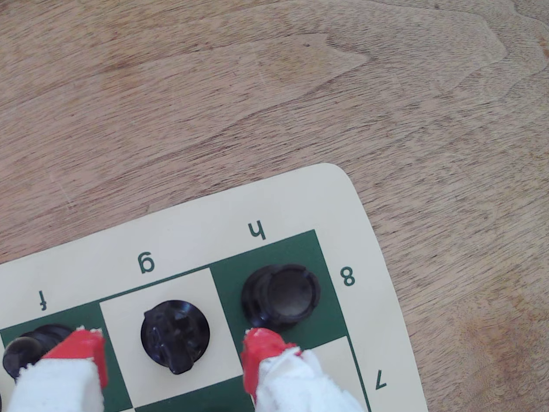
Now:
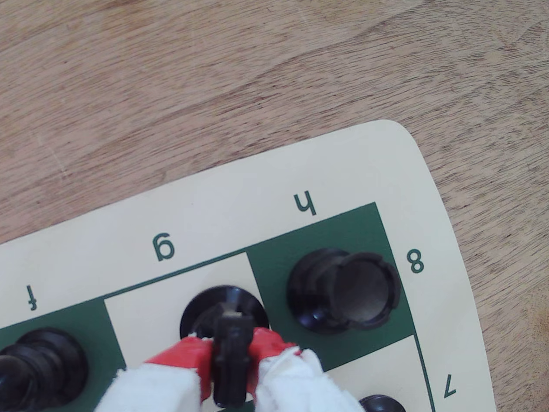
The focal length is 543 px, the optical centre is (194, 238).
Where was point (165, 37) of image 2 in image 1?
[151, 97]
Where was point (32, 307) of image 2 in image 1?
[43, 308]
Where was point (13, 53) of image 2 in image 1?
[30, 105]
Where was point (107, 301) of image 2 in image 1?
[101, 304]
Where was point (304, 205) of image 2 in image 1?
[256, 232]
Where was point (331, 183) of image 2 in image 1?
[277, 214]
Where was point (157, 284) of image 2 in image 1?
[140, 291]
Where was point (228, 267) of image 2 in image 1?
[195, 279]
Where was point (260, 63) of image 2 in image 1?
[225, 119]
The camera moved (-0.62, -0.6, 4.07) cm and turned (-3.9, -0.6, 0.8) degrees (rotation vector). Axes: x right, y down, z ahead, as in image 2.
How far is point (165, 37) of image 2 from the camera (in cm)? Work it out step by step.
Same point in image 1: (151, 97)
Lens distortion: too large to triangulate
Estimated depth ≈ 14.4 cm
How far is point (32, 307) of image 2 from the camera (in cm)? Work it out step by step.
Same point in image 1: (43, 308)
Lens distortion: too large to triangulate
Estimated depth ≈ 13.7 cm
